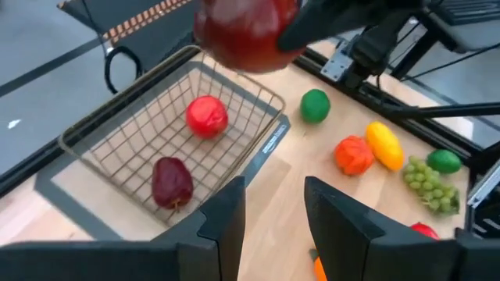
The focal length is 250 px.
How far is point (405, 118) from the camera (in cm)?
62.6
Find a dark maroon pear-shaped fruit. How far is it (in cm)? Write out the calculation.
Location: (173, 181)
Edges: (172, 158), (172, 208)
Apparent size = 208 − 158 = 50 px
Actual size ≈ 8.1 cm
Depth = focal length × actual size / apparent size = 250 × 8.1 / 50 = 40.5 cm
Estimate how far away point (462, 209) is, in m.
0.551
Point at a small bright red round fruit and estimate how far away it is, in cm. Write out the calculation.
Location: (208, 115)
Edges: (195, 99), (218, 133)
Apparent size = √((218 − 195)² + (133 − 99)²) = 41 px
Actual size ≈ 7.6 cm
Depth = focal length × actual size / apparent size = 250 × 7.6 / 41 = 46.3 cm
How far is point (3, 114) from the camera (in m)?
1.329
